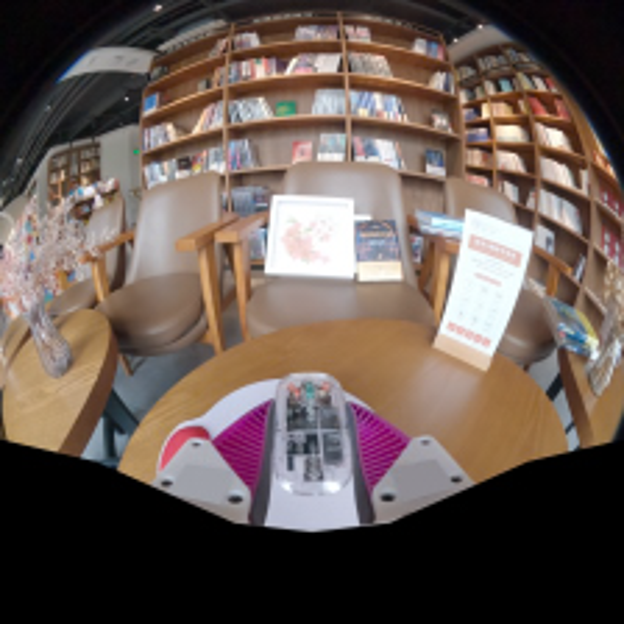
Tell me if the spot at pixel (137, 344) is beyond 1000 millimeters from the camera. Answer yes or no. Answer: no
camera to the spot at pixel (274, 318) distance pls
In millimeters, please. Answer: around 605 millimeters
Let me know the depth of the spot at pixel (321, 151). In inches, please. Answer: around 57.0 inches
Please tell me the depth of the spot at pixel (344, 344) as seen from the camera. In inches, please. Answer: around 14.7 inches
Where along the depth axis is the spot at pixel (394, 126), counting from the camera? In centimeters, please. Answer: around 134.5 centimeters
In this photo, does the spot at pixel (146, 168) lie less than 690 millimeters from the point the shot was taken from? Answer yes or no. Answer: no
